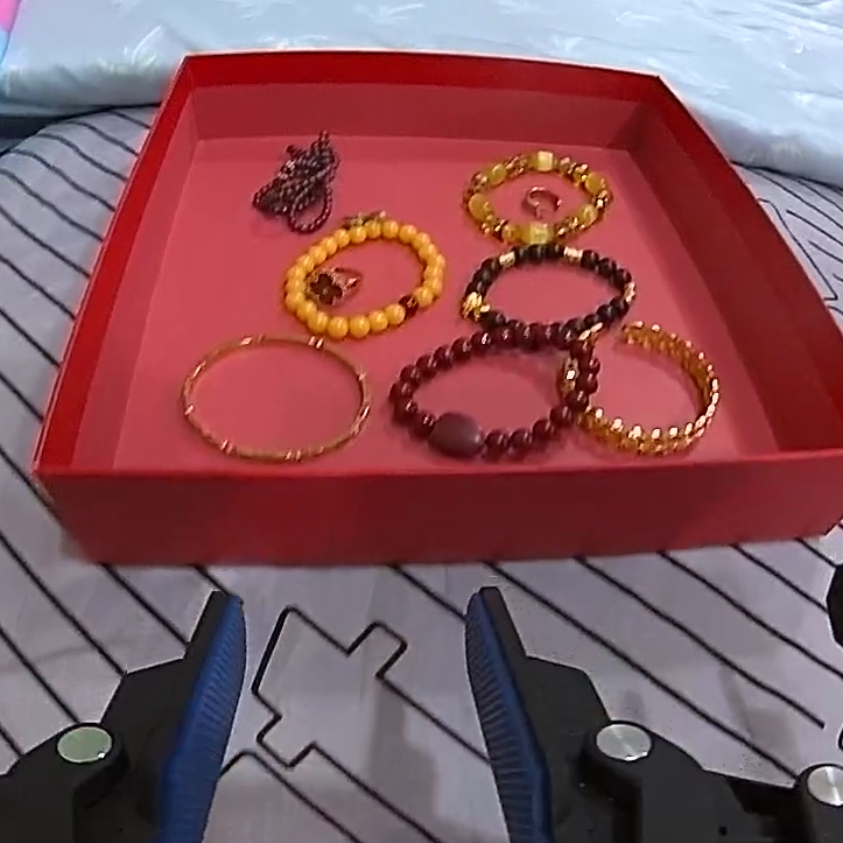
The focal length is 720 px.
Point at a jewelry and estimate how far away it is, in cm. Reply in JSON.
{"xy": [348, 434], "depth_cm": 22.7}
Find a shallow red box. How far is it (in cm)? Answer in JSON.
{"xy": [191, 265], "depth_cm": 28.1}
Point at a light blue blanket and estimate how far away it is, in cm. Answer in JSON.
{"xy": [820, 70], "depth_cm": 39.9}
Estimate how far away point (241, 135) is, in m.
0.34
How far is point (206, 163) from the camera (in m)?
0.33
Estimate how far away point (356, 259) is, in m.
0.28
